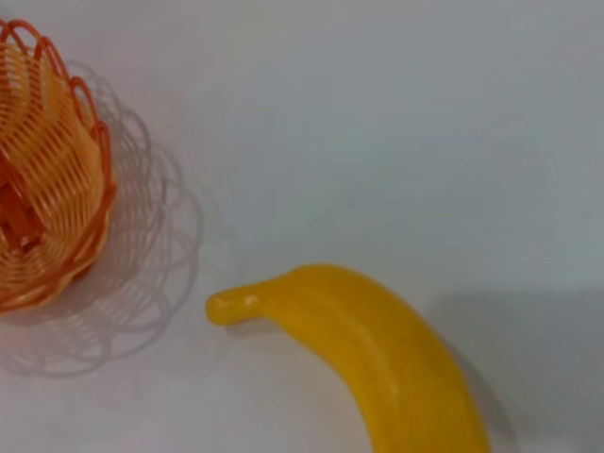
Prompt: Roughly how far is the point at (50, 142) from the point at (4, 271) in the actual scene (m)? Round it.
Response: Roughly 0.07 m.

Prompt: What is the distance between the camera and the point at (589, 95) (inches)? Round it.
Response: I'd say 11 in.

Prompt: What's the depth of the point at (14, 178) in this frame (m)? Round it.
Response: About 0.29 m from the camera.

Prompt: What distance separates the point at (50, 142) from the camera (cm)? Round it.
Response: 29 cm, roughly.

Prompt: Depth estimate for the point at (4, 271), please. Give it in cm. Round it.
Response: Somewhere near 26 cm.

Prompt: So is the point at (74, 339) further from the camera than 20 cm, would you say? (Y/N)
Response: Y.

